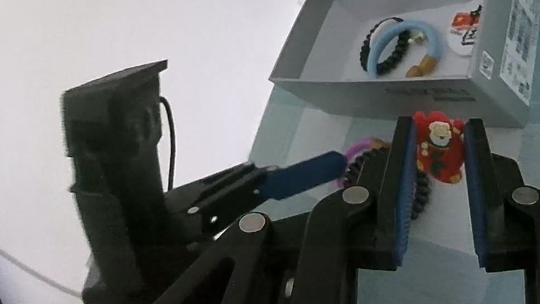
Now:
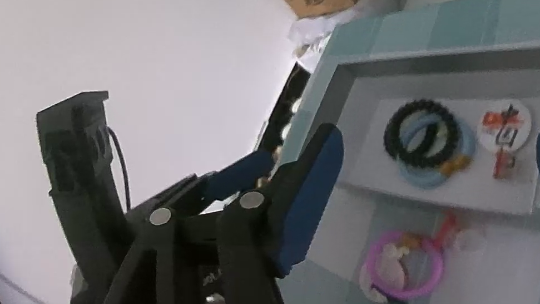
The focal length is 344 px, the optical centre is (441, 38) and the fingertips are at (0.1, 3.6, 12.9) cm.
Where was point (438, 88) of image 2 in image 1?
out of view
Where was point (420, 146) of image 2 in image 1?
[392, 55]
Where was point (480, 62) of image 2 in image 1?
out of view
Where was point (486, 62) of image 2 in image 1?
out of view
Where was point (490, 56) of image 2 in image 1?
out of view
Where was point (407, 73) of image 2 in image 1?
out of view
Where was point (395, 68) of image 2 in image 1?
out of view
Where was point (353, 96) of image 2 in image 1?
[332, 17]
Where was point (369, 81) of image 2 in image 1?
out of view
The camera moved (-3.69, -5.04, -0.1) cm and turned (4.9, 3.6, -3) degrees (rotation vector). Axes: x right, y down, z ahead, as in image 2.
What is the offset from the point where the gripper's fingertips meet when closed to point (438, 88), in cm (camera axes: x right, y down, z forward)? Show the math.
Same point in image 1: out of view, so can't triangulate
Depth by eye ≈ 26.6 cm
Right of the camera = (x - centre x) · depth / focal length = (438 - 441) · 26.6 / 344 = -0.2 cm
Down from the camera = (y - centre y) · depth / focal length = (88 - 38) · 26.6 / 344 = 3.9 cm
From the fingertips = (right, down, depth) - fingertips = (-0.2, 3.9, 26.6) - (0.1, 3.6, 12.9) = (-0.3, 0.3, 13.7) cm
Between the fingers? no
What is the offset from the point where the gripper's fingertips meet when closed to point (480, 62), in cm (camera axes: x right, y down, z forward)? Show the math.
Same point in image 1: out of view, so can't triangulate
Depth by eye ≈ 22.2 cm
Right of the camera = (x - centre x) · depth / focal length = (480 - 441) · 22.2 / 344 = 2.5 cm
Down from the camera = (y - centre y) · depth / focal length = (62 - 38) · 22.2 / 344 = 1.5 cm
From the fingertips = (right, down, depth) - fingertips = (2.5, 1.5, 22.2) - (0.1, 3.6, 12.9) = (2.4, -2.1, 9.3) cm
Between the fingers? no
